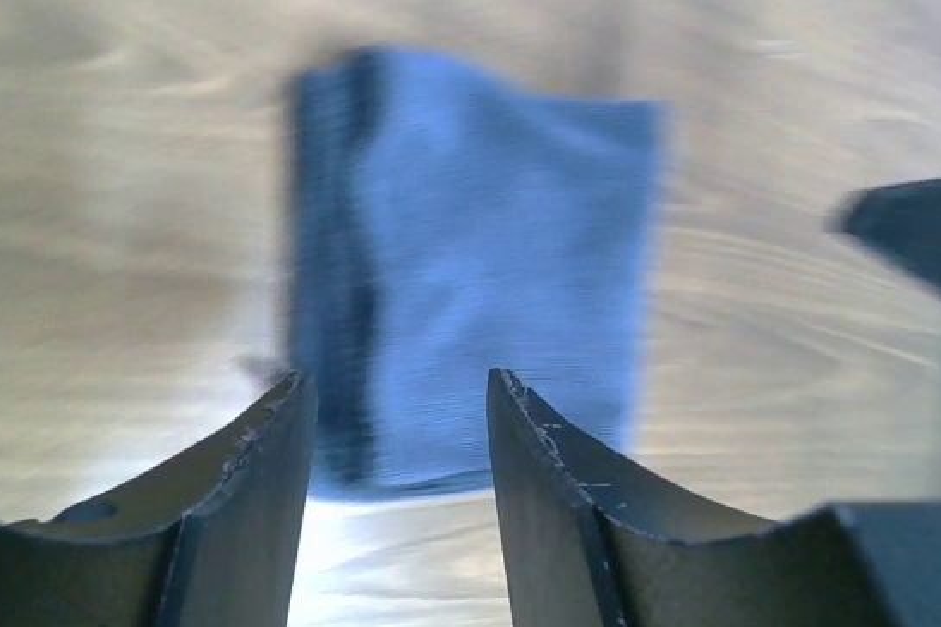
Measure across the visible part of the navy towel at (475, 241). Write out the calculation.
Physical span: about 15.1 cm
Endpoints: (470, 489), (479, 72)
Span in pixels = sqrt((479 - 470)^2 + (489 - 72)^2) = 417 px
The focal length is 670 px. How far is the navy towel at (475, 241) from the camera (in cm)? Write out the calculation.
Distance = focal length * physical span / span in pixels = 670 * 15.1 / 417 = 24.3 cm
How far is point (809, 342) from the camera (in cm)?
37.1
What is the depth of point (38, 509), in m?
0.187
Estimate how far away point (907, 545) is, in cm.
3.3
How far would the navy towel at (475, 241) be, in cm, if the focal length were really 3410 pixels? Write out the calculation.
Distance = focal length * physical span / span in pixels = 3410 * 15.1 / 417 = 123.5 cm
